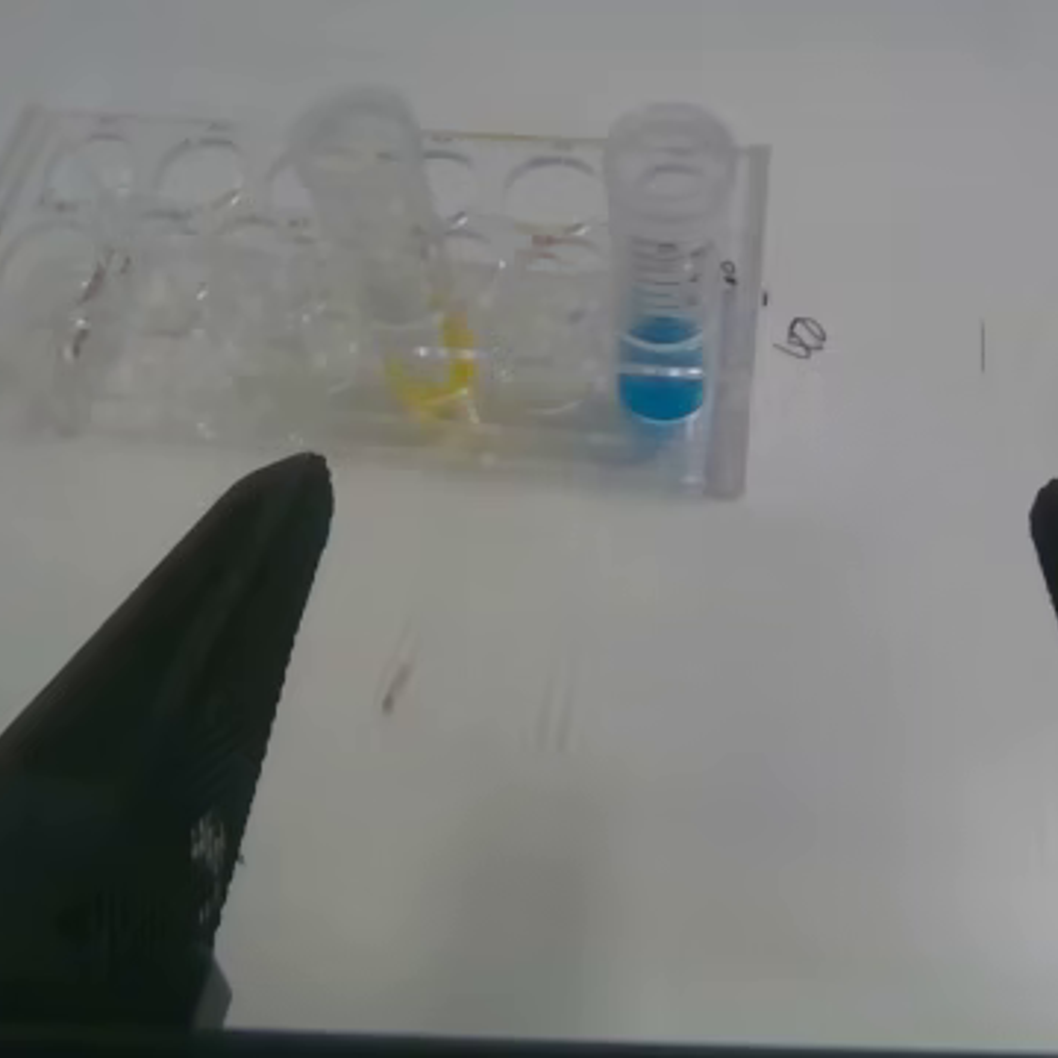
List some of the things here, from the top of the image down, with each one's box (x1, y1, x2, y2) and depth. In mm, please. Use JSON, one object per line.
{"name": "tube with yellow liquid", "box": [291, 88, 476, 420], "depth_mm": 230}
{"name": "tube with blue liquid", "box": [605, 103, 738, 426], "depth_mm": 220}

